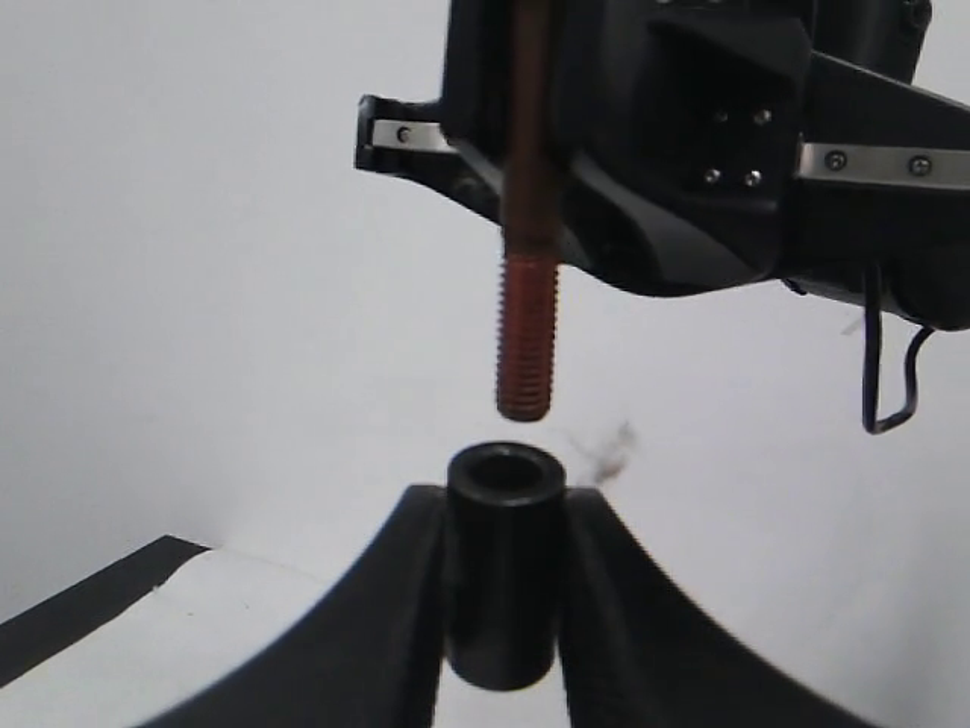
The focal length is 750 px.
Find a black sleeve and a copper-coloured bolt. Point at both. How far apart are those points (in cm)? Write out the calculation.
Black sleeve: pixel (503, 583), depth ≈ 10.3 cm
Copper-coloured bolt: pixel (529, 290), depth ≈ 11.0 cm
Difference in the image plane ≈ 4.1 cm
Depth difference = 11.0 − 10.3 = 0.7 cm
Total distance = √(difference in the image plane² + depth difference²) = √(4.1² + 0.7²) = 4.2 cm
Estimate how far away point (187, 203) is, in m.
0.787
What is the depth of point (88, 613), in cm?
69.8
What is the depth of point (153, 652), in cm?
65.7
